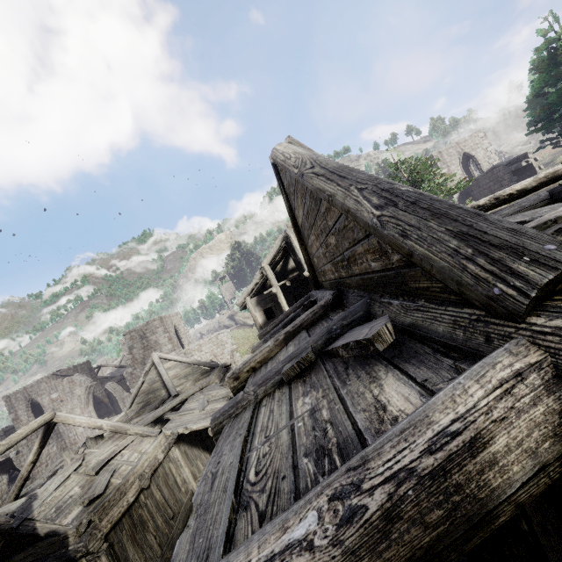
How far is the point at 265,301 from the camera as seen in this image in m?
20.8

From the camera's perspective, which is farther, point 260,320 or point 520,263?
point 260,320

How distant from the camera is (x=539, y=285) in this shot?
1089mm

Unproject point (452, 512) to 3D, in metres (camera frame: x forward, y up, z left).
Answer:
(0.94, -0.77, -0.57)

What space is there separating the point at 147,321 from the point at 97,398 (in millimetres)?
13596

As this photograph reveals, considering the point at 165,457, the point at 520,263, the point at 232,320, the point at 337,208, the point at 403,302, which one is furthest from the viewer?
the point at 232,320

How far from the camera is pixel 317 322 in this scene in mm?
4938

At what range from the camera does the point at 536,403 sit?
97 cm

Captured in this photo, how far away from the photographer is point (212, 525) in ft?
5.22

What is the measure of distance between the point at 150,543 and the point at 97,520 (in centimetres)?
229

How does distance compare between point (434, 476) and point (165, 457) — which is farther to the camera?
point (165, 457)

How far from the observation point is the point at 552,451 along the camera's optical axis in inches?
37.1

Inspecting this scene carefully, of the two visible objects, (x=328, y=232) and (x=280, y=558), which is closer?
(x=280, y=558)

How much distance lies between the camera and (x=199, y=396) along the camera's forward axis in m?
16.1

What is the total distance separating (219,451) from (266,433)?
21.2 inches

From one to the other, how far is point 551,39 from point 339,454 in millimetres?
31158

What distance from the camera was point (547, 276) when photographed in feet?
3.56

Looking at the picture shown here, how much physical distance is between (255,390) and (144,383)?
23.3m

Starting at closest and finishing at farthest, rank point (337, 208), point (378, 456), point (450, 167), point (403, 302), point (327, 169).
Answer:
1. point (378, 456)
2. point (403, 302)
3. point (337, 208)
4. point (327, 169)
5. point (450, 167)

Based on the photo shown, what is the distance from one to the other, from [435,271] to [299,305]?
7.95m

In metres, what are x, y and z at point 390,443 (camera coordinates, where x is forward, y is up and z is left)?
(1.11, -0.64, -0.43)

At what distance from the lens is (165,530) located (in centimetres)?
1062

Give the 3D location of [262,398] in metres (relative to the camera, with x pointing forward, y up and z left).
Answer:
(3.18, -1.33, 0.20)
